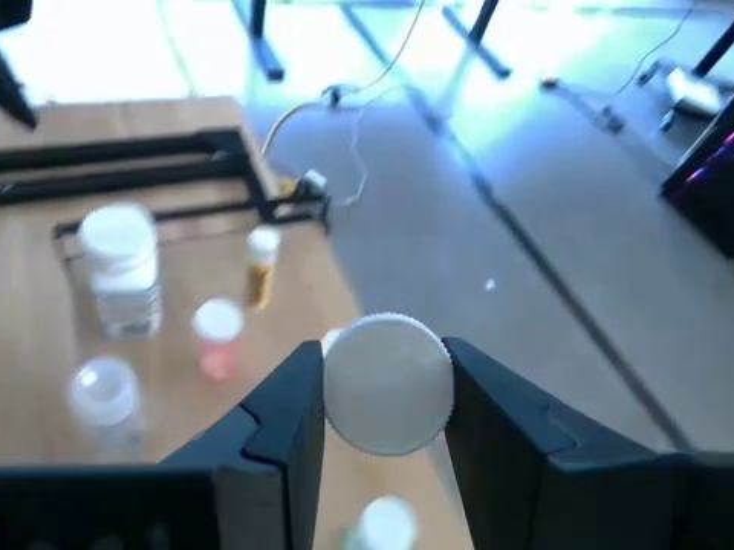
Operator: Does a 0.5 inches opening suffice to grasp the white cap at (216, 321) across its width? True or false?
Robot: false
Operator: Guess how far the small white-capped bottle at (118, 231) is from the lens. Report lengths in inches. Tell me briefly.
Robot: Close to 10.8 inches.
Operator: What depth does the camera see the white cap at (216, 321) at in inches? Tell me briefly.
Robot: It's 11.0 inches away.
